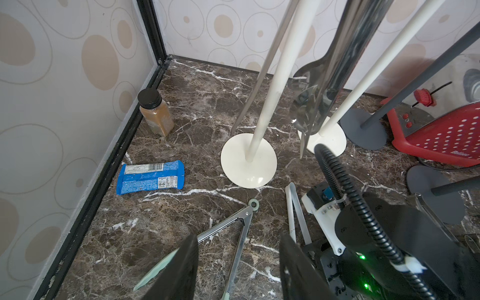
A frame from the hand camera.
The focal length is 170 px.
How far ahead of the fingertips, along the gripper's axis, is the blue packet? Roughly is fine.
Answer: roughly 23 centimeters
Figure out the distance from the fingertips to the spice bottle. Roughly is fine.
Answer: roughly 32 centimeters
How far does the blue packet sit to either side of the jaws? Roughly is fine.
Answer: left by 16 centimeters
